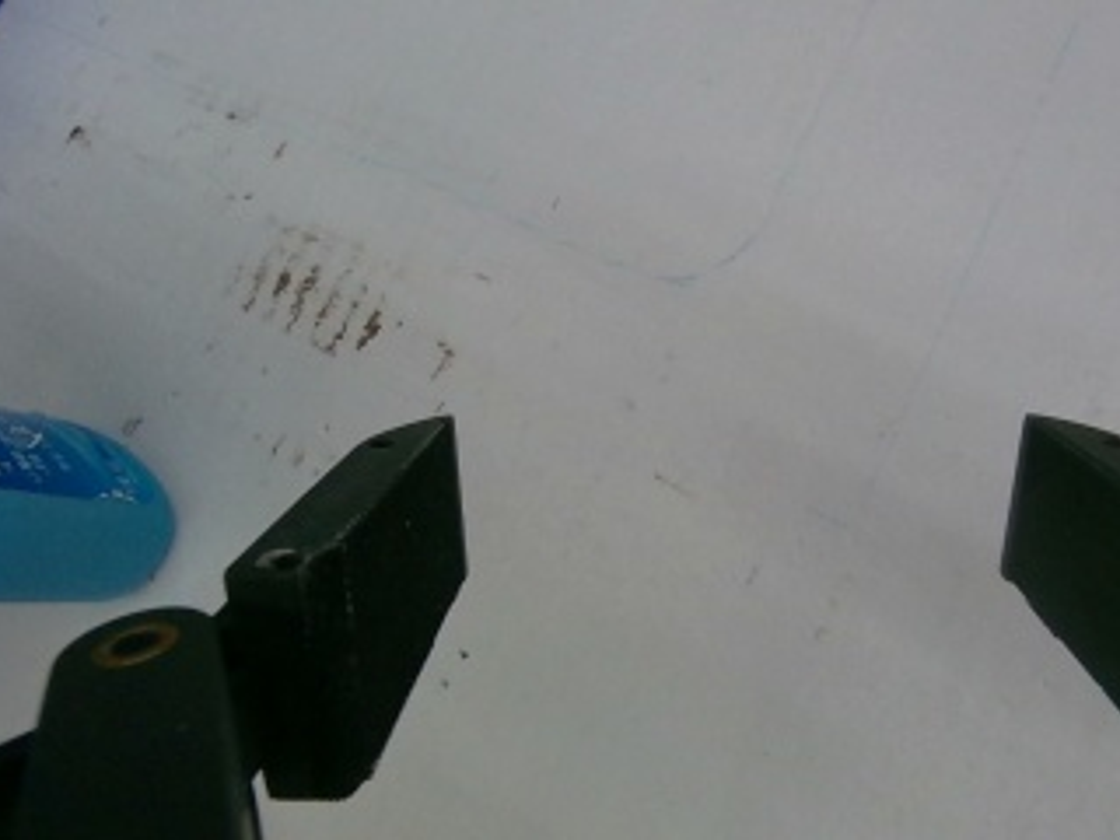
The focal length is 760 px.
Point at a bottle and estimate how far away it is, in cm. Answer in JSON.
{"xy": [29, 516], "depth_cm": 22.5}
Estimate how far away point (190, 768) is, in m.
0.051
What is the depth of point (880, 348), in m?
0.256
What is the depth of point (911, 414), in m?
0.249
